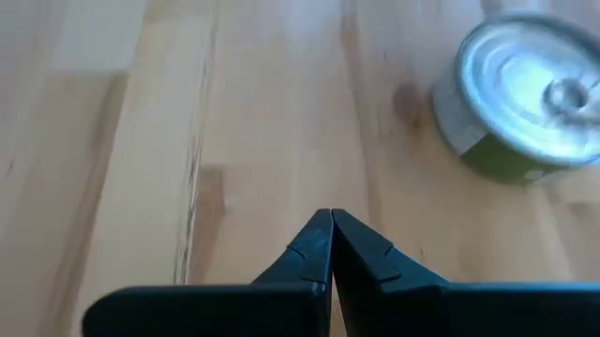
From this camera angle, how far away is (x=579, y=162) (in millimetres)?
134

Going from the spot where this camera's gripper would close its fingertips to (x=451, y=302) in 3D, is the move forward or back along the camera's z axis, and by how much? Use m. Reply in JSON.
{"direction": "back", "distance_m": 0.074}

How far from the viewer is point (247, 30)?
185 mm

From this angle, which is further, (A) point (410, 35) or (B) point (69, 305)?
(A) point (410, 35)

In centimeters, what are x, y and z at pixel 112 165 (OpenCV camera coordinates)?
(-9.4, -0.2, 14.8)

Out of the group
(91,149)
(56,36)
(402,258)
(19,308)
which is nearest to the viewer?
(402,258)

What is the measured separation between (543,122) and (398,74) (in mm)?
76

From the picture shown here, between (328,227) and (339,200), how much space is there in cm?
6.3

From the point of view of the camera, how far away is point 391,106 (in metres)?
0.171

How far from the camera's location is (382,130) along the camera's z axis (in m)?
0.165

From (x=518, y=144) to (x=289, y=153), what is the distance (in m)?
0.105

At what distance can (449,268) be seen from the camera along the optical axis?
14.0 centimetres

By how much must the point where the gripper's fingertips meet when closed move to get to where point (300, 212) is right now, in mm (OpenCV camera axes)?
(-13, 2, 36)

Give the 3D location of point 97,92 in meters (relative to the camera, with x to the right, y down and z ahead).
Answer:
(-0.113, -0.041, 0.162)

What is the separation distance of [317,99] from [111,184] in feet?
0.368

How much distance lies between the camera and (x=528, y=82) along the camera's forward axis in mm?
145

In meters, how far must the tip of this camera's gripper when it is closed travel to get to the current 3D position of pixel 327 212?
0.010

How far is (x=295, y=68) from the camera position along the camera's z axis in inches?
6.96

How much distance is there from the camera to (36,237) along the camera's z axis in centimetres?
13.3

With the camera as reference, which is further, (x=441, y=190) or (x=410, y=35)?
(x=410, y=35)

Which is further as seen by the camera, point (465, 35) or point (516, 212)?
point (465, 35)

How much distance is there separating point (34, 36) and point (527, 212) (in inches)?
11.22

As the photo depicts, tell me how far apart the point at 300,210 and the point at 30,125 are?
14.3 cm

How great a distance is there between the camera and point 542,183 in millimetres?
159

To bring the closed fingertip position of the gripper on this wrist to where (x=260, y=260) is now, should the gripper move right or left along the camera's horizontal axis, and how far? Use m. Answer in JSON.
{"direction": "left", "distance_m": 0.031}

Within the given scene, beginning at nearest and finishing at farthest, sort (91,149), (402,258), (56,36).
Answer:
(402,258)
(91,149)
(56,36)

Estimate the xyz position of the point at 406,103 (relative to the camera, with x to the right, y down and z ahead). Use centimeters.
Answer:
(5.6, -3.7, 17.3)
